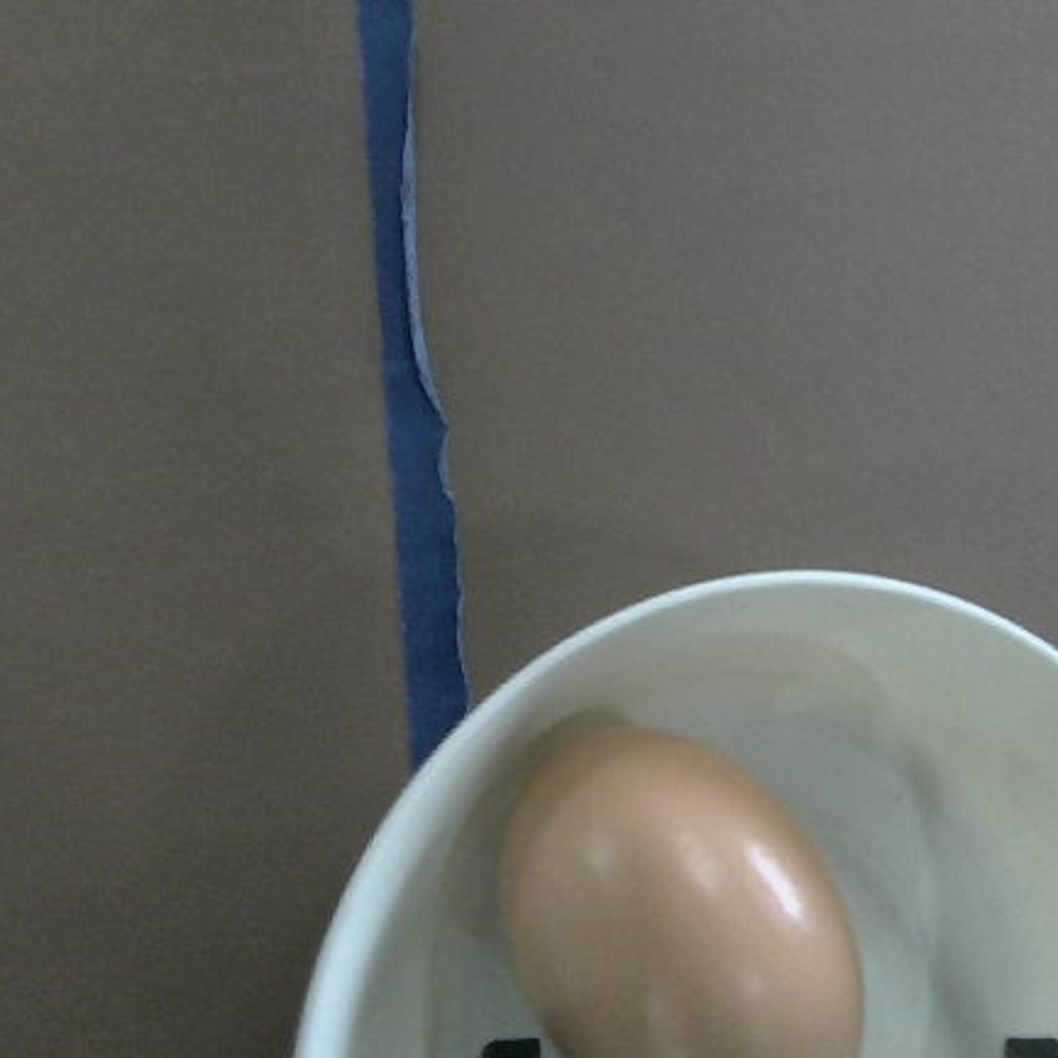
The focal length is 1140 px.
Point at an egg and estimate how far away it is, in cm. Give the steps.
Position in the image: (673, 910)
Edges: (502, 891), (839, 891)
Apparent size = 839 - 502 = 337 px
True size ≈ 4.6 cm
Distance from the camera = focal length × true size / apparent size = 1140 × 4.6 / 337 = 15.6 cm
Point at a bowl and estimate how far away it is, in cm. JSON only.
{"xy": [1037, 873], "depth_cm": 17.7}
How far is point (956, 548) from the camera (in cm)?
20.4
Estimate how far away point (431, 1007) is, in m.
0.167
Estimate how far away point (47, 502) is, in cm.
18.2
